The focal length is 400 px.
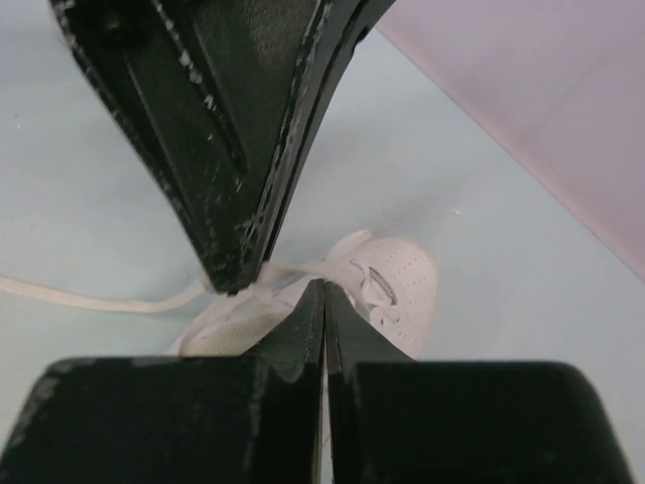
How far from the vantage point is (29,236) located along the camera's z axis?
0.256 meters

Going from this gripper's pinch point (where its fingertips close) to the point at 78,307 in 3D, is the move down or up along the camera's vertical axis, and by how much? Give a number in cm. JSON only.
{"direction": "down", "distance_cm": 2.2}

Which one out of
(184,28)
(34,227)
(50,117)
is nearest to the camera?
(184,28)

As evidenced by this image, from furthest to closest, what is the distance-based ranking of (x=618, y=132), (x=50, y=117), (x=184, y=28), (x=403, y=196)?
(x=618, y=132) → (x=403, y=196) → (x=50, y=117) → (x=184, y=28)

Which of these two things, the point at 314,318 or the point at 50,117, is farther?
the point at 50,117

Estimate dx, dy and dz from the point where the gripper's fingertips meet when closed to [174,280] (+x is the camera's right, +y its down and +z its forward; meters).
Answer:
(-0.105, 0.008, 0.124)

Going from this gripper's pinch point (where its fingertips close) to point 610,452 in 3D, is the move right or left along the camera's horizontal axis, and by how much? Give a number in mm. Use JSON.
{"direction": "right", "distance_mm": 23}

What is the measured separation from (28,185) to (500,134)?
52.9 centimetres

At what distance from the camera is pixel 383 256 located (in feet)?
0.874

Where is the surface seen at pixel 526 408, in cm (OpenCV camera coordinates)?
(1.6, 1.3, 3.2)

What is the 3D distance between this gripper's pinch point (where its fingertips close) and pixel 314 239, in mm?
187

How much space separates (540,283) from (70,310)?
41.3cm

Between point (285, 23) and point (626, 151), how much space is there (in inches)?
19.69

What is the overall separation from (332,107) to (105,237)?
0.278 metres

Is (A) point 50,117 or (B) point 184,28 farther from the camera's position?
(A) point 50,117

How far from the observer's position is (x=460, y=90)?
0.552 meters

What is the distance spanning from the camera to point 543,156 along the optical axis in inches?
20.08

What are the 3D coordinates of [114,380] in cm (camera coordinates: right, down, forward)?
(-1.8, 1.2, 3.4)

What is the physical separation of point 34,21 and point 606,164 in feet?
2.035

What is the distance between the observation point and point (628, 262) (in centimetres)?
47.9

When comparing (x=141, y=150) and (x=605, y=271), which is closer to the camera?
(x=141, y=150)

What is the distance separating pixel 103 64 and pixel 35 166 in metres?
0.247

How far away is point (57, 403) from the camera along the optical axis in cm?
3.2

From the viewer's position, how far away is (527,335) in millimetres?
360

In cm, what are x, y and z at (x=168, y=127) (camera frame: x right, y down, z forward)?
(-4.1, -3.1, 10.3)

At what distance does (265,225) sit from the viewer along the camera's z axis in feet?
0.355

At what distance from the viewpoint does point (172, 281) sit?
0.273 metres
